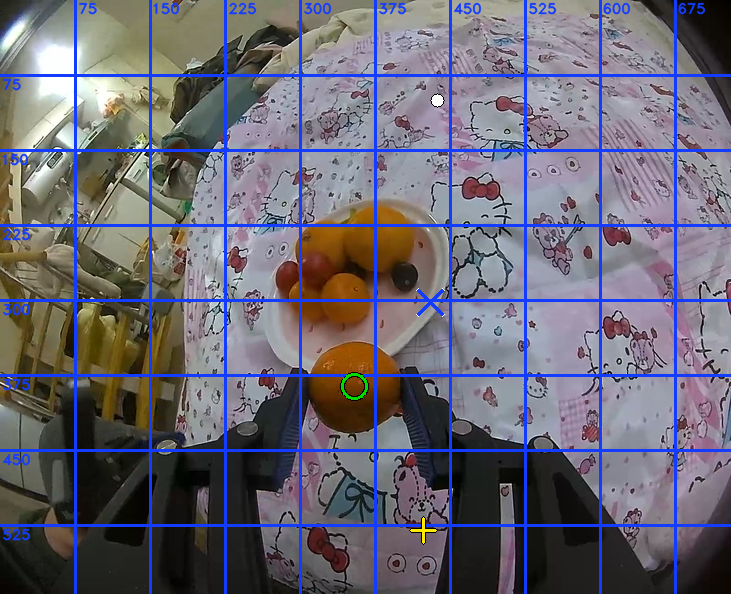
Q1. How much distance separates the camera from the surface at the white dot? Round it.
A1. 13 inches

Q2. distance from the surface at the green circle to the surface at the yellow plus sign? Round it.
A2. 5 inches

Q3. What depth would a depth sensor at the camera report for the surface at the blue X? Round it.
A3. 8 inches

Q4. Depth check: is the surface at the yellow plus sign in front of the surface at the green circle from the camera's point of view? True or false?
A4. false

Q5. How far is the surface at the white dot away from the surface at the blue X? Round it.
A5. 13 inches

